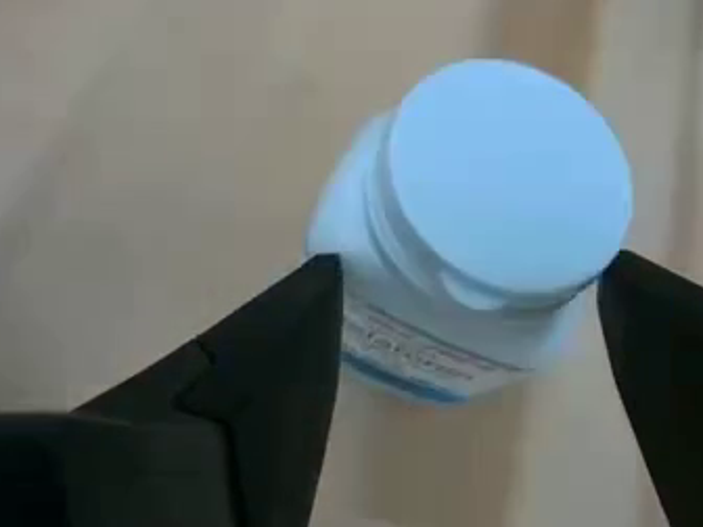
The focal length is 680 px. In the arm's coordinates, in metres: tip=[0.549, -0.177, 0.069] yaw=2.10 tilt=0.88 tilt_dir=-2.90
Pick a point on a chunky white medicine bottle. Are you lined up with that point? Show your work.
Chunky white medicine bottle: at (496, 201)
Where the gripper would land if it went straight down: (470, 284)
Error right in the picture ~ -0.004 m
Error up in the picture ~ 0.006 m
Picture right, in the arm's axes = (cos(yaw), sin(yaw)) = (cos(2.10), sin(2.10)) = (-0.505, 0.863)
Picture up, in the arm's axes = (-sin(yaw), cos(yaw)) = (-0.863, -0.505)
Move = error right * picture right + error up * picture up = -0.004 * (-0.505, 0.863) + 0.006 * (-0.863, -0.505) = (-0.003, -0.006) m
Target = tip + move = (0.549, -0.177) + (-0.003, -0.006) = (0.546, -0.183) m
Length of the move = sqrt((-0.003)**2 + (-0.006)**2) = 0.007 m
Lined up (within 0.02 m)? 0.007 < 0.02, so yes
